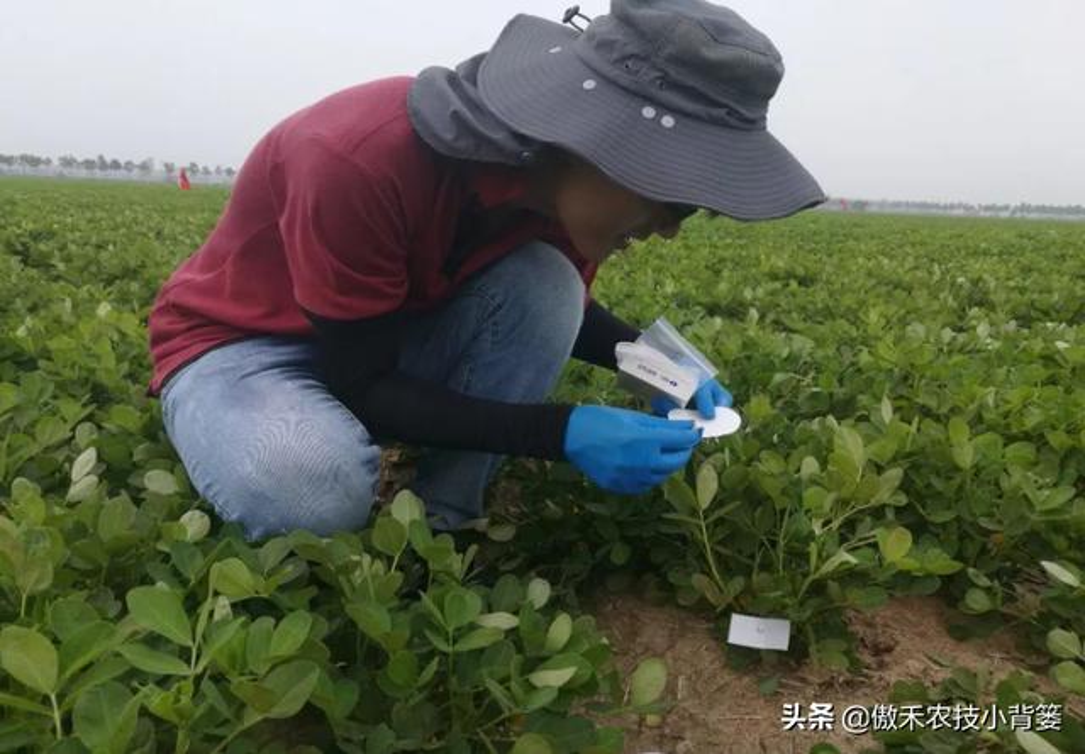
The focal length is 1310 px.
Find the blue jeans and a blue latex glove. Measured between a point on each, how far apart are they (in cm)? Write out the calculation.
Blue jeans: pixel (324, 448), depth ≈ 141.2 cm
Blue latex glove: pixel (628, 448), depth ≈ 139.3 cm
Offset across the image ≈ 32.6 cm
Depth offset = 141.2 - 139.3 = 1.9 cm
Distance = √(offset across the image² + depth offset²) = √(32.6² + 1.9²) = 32.7 cm
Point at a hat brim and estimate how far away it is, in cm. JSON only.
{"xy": [638, 136], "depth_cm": 123.9}
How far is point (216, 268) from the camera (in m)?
1.569
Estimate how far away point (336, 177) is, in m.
1.347
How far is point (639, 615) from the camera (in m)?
1.503
